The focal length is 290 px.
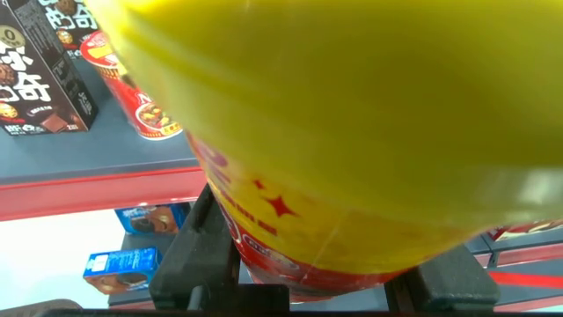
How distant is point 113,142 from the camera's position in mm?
330

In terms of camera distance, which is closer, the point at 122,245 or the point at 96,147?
the point at 96,147

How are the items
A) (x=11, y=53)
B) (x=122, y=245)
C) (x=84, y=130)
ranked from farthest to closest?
(x=122, y=245)
(x=84, y=130)
(x=11, y=53)

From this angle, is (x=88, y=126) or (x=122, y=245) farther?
(x=122, y=245)

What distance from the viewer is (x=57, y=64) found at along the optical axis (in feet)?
0.97

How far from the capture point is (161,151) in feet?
1.06

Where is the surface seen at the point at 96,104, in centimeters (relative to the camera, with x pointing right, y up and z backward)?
(-23.2, 7.2, -35.5)

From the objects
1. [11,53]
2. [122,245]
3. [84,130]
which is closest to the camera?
[11,53]

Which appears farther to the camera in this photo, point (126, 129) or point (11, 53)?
point (126, 129)

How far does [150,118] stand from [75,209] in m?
0.14

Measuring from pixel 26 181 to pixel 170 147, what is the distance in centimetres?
15.6

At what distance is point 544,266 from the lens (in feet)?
2.33

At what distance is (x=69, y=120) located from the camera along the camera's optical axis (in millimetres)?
328

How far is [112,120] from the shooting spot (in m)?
0.35

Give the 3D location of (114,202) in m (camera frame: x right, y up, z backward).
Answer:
(-0.192, -0.046, -0.329)

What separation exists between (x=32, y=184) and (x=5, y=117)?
0.270ft

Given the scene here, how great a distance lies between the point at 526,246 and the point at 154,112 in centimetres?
83.2

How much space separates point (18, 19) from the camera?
25.3 cm

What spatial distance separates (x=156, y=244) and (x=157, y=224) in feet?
0.14

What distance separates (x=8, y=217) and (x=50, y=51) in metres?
0.19

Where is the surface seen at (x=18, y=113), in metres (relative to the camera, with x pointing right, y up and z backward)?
(-0.290, 0.054, -0.312)

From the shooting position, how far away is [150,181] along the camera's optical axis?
32.0 cm

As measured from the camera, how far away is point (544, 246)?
669mm
